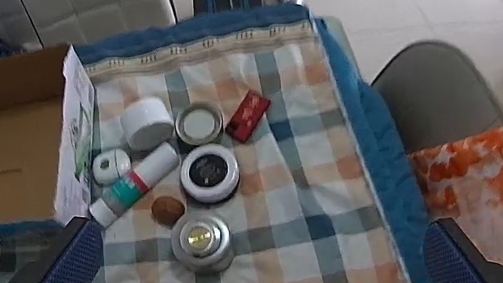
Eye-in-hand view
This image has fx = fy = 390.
Would a gripper entering from the left border of the photo reach the orange cloth at pixel (478,180) sooner than one entering from the right border?
No
Would the NumPy slice img[:, :img.shape[1] // 2] include the white jar?
Yes
